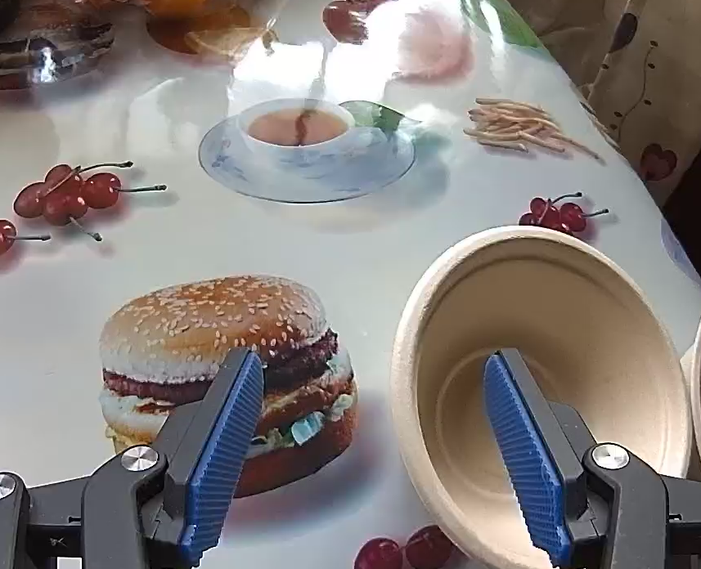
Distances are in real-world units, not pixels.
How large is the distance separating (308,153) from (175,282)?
93 millimetres

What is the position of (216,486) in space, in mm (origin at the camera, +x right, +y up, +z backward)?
(-24, -37, -84)

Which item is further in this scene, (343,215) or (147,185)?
(343,215)

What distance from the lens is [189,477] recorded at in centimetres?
7.8

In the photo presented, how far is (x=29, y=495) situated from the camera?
0.07 meters

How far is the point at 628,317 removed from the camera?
0.19m

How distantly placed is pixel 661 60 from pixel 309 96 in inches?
14.28

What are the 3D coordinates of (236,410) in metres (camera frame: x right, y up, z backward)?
(-0.024, -0.027, -0.103)

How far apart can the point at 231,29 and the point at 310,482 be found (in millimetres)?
247

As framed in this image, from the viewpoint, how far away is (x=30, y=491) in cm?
7.4

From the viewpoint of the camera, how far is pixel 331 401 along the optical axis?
18.7cm

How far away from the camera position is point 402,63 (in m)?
0.29

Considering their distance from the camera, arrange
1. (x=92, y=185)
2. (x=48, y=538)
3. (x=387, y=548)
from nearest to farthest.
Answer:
(x=48, y=538)
(x=387, y=548)
(x=92, y=185)

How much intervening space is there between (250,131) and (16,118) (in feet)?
0.40

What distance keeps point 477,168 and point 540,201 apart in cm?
4.1

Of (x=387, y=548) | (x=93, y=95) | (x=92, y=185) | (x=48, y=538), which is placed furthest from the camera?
(x=93, y=95)

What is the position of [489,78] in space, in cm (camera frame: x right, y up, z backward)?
(9.2, 13.4, -30.2)

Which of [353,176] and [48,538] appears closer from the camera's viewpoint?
[48,538]

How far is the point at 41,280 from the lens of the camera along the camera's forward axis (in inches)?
6.73

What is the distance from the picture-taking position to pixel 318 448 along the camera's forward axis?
17.8cm

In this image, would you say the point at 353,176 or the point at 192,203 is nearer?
the point at 192,203

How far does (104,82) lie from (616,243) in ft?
0.98

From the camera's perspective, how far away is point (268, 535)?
159mm
